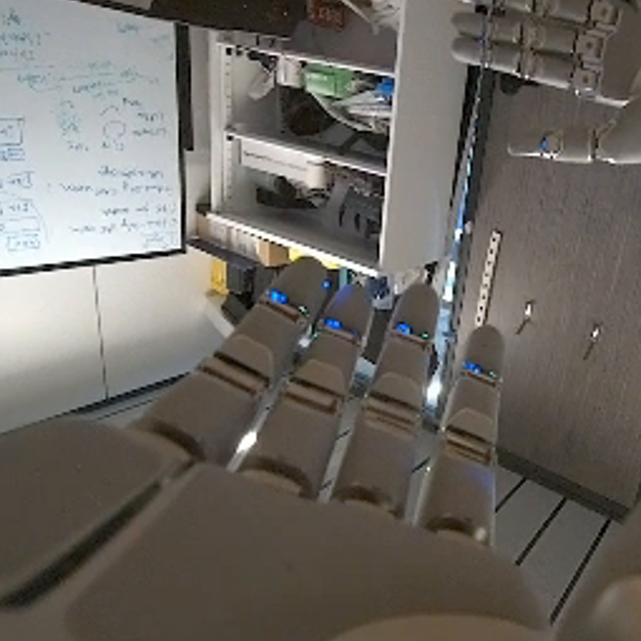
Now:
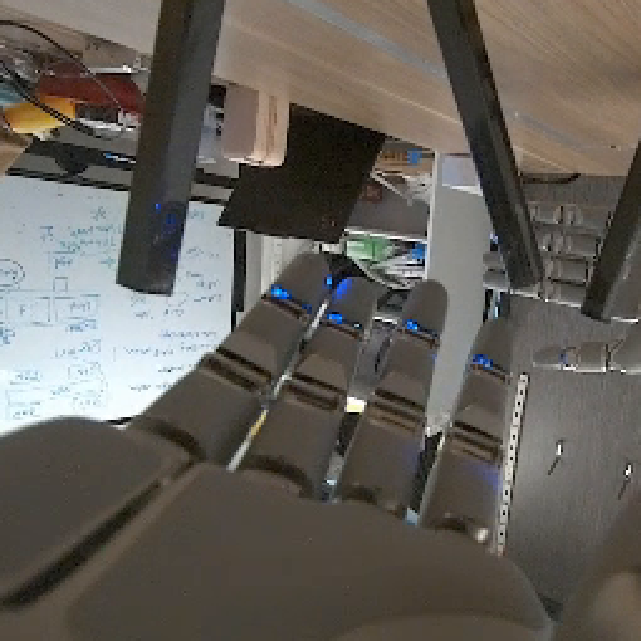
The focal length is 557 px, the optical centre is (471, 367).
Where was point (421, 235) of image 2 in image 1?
[388, 67]
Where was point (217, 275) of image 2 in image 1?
[159, 105]
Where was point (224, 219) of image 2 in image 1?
[158, 12]
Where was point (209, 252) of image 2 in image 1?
[148, 76]
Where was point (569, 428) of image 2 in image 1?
[539, 288]
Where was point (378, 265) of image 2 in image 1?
[340, 102]
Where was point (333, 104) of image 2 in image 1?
out of view
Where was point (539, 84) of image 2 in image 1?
out of view
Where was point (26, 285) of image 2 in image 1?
out of view
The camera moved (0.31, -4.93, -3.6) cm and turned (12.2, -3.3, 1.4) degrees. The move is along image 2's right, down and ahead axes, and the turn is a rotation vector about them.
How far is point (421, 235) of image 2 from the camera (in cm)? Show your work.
Same point in image 1: (388, 67)
Lens distortion: small, but non-square pixels can throw off triangulation
Depth ≈ 199.3 cm
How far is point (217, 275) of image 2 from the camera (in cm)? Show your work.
Same point in image 1: (159, 105)
Lens distortion: small, but non-square pixels can throw off triangulation
Depth ≈ 213.8 cm
